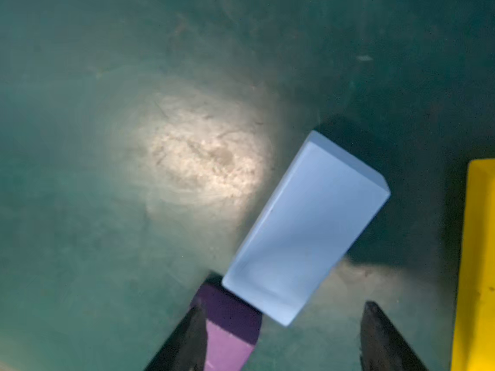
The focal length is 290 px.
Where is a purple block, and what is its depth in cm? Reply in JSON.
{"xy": [235, 320], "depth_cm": 11.2}
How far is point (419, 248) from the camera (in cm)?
10.4
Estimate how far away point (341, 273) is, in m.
0.112
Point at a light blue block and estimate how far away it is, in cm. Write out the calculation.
Location: (331, 195)
Edge pixels: (265, 205), (341, 256)
Apparent size = sqrt((341 - 265)^2 + (256 - 205)^2) = 92 px
Physical size: about 2.8 cm
Depth = focal length * physical size / apparent size = 290 * 2.8 / 92 = 8.8 cm
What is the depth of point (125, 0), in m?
0.096
